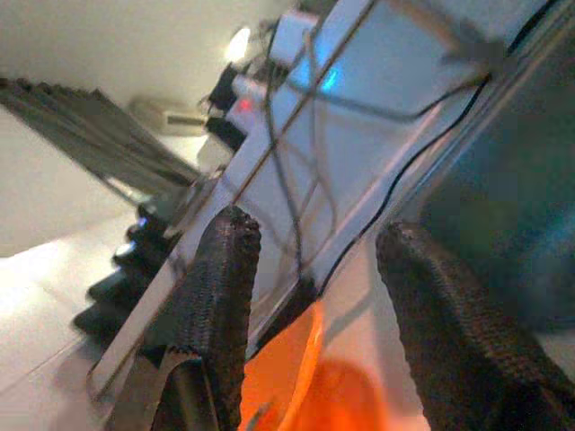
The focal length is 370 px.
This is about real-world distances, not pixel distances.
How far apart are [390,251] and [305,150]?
46.0 cm

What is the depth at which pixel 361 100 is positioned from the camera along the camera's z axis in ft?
1.701

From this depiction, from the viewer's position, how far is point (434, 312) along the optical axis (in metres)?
0.072

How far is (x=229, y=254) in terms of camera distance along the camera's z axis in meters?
0.080

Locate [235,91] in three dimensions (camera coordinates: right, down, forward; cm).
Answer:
(-8.8, -20.3, 58.0)

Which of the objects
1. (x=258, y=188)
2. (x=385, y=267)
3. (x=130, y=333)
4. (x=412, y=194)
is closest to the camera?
(x=385, y=267)

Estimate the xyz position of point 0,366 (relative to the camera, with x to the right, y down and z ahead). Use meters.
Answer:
(-0.568, 0.289, 0.713)

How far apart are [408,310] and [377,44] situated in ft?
1.635

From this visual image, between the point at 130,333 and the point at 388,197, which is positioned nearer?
the point at 388,197

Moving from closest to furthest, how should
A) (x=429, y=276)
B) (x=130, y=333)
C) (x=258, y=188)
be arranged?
(x=429, y=276), (x=258, y=188), (x=130, y=333)

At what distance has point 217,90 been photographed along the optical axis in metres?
0.614

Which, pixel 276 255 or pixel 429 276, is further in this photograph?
pixel 276 255

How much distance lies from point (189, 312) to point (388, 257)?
55 mm

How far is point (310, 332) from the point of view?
0.857 feet

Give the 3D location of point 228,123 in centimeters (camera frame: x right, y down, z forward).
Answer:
(-10.8, -16.4, 62.9)

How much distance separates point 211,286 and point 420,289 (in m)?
0.044

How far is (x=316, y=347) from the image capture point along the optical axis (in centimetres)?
24.8

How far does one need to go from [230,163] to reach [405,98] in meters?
0.275

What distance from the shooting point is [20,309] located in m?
0.819

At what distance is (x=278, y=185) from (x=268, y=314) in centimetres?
22.5

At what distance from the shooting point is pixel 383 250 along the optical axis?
0.329ft

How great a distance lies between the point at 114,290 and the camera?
762mm
